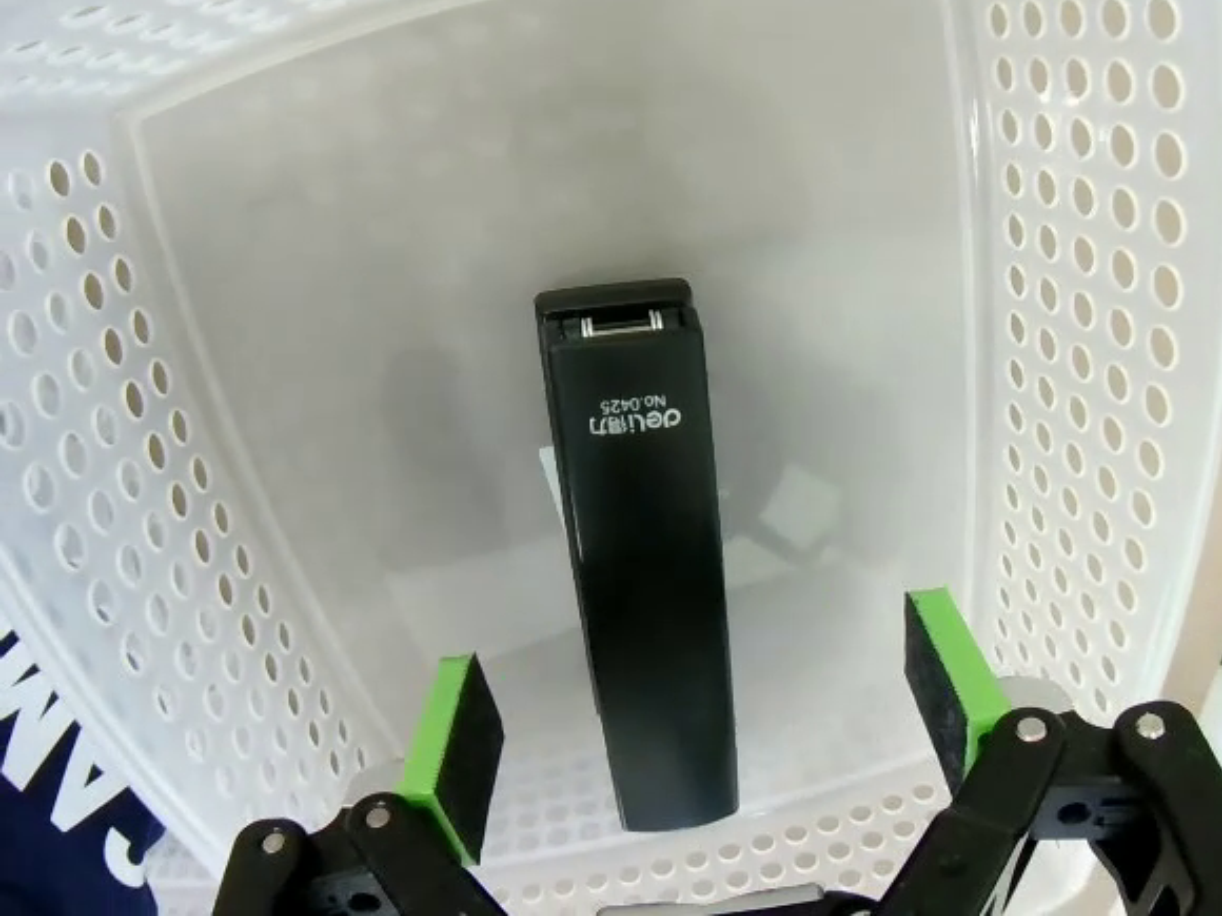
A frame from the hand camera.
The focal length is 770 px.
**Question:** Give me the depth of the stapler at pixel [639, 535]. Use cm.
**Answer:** 13.6 centimetres

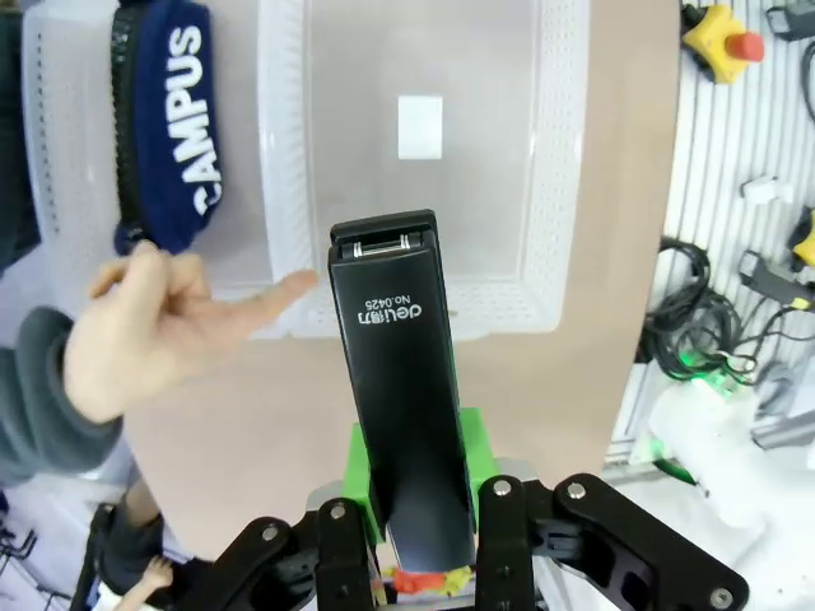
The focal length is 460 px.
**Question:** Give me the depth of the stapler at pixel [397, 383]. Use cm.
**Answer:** 11.8 centimetres

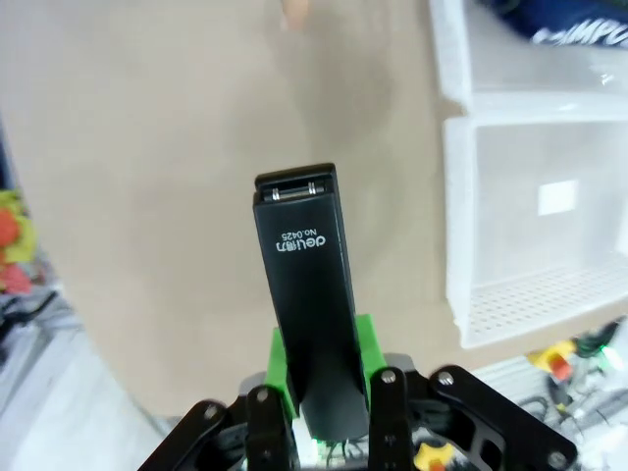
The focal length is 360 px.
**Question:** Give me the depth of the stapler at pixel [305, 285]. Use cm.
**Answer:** 11.7 centimetres

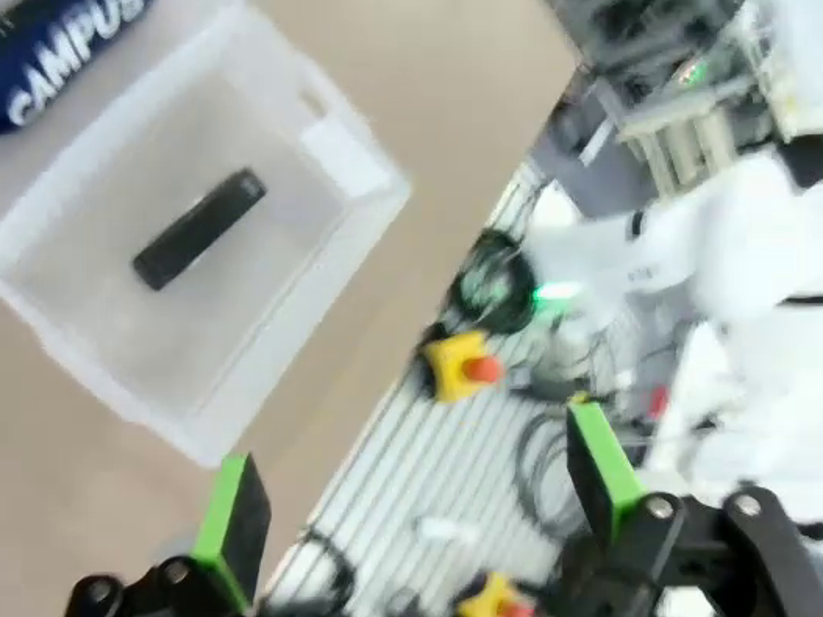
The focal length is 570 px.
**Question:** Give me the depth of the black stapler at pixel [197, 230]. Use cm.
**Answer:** 40.8 centimetres

